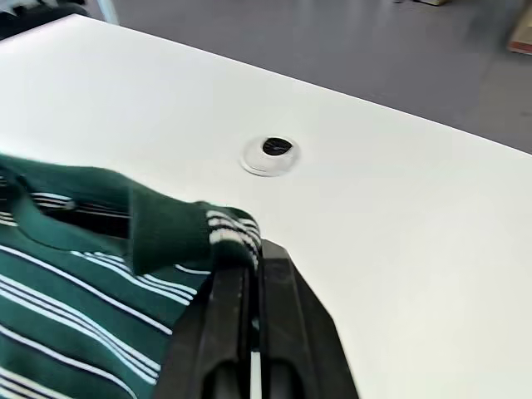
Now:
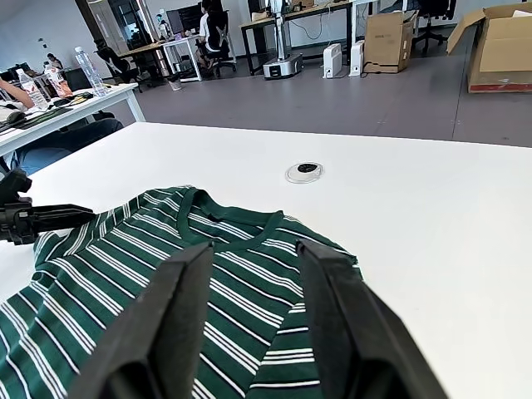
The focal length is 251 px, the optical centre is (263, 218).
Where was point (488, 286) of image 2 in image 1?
out of view
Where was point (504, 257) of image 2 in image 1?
out of view
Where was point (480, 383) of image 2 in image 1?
out of view
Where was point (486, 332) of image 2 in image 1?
out of view
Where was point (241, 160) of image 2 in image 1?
[189, 114]
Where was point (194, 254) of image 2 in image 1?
on the gripper
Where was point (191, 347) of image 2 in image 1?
on the gripper
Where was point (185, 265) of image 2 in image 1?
on the gripper
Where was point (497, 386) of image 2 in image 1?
out of view
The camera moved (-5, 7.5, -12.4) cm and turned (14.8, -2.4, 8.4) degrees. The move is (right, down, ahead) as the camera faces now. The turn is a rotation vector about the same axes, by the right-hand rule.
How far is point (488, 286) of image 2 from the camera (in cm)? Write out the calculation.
Match in image 1: out of view, so can't triangulate
Estimated depth ≈ 21.3 cm
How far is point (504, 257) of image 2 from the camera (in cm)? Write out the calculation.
Match in image 1: out of view, so can't triangulate
Estimated depth ≈ 22.8 cm
